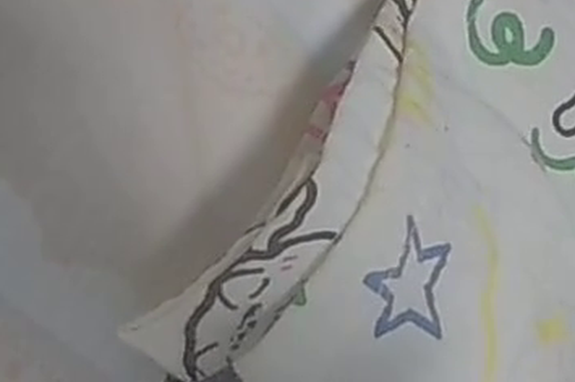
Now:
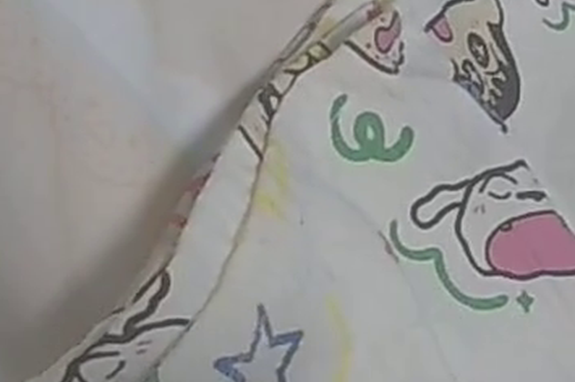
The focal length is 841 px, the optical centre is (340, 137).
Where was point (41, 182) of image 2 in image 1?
[169, 92]
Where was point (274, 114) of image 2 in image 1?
[410, 15]
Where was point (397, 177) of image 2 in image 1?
[538, 82]
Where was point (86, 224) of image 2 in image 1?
[218, 136]
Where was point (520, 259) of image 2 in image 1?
out of view
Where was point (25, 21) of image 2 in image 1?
out of view
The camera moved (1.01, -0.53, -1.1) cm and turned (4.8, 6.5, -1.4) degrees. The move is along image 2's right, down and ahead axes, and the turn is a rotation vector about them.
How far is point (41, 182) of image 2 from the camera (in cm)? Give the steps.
Same point in image 1: (169, 92)
Lens distortion: too large to triangulate
Estimated depth ≈ 16.6 cm
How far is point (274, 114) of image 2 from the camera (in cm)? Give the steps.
Same point in image 1: (410, 15)
Lens distortion: small
With the camera's turn undone = (410, 15) rotated by (-4.8, -6.5, 1.4) degrees = (316, 87)
Disparity in x = 316 − 274 = 42 px
Pixels from centre = 316 − 340 = -24 px
Depth = (focal length × move right − pixels from centre × move ahead) / disparity = (841 × 1.01 − (-24) × (-1.1)) / 42 = (849.41 − 26.4) / 42 = 823.01 / 42 = 19.6 cm
